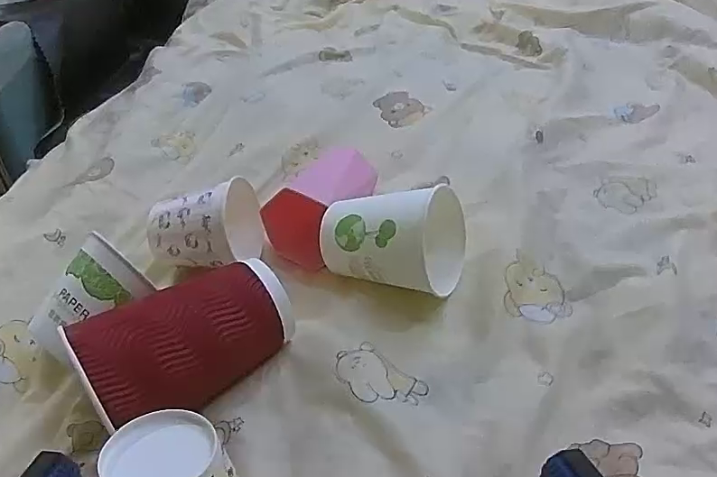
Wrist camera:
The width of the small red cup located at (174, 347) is 71 millimeters.
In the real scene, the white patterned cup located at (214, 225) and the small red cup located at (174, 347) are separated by 117 millimeters, point to point.
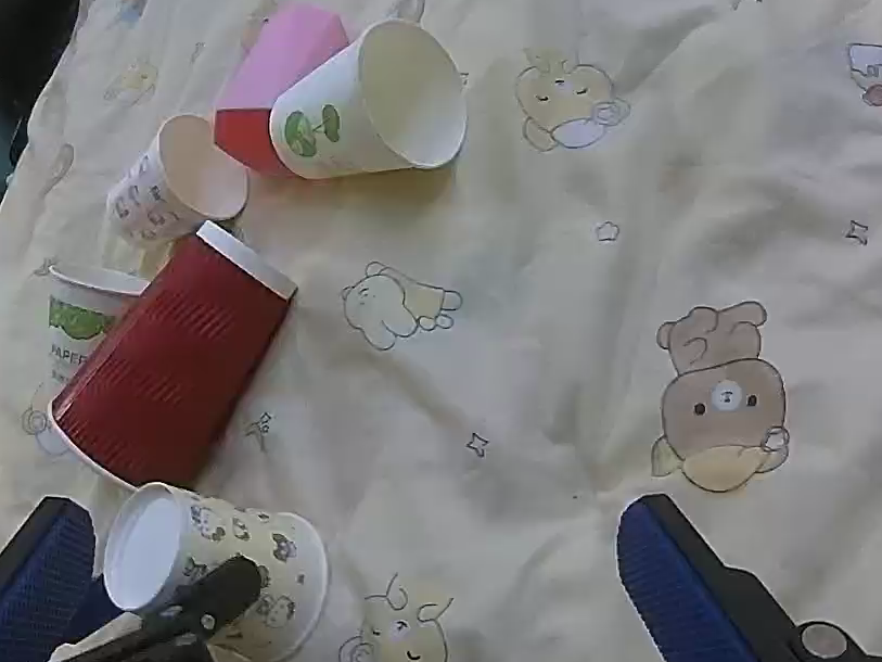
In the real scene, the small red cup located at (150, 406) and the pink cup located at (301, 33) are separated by 231 millimeters, point to point.
